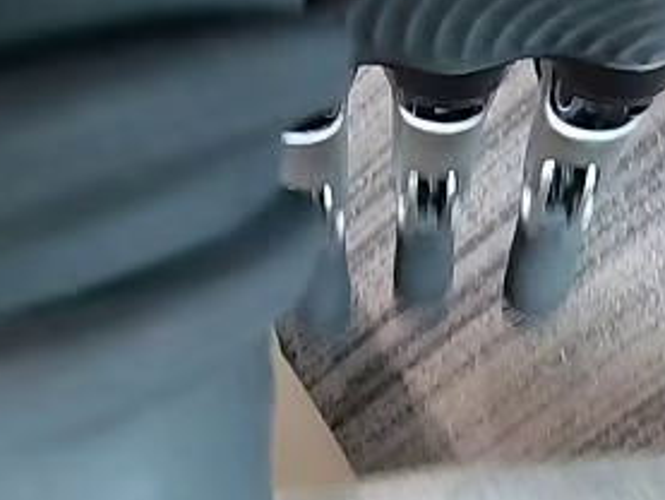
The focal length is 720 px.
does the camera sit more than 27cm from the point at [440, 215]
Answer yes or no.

No.

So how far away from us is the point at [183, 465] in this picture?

6.0cm.

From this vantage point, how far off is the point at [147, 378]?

5.5cm.

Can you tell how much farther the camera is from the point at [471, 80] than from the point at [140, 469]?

6.5cm.

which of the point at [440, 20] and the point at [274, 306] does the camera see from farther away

The point at [440, 20].

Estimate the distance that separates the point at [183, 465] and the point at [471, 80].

8.6cm.

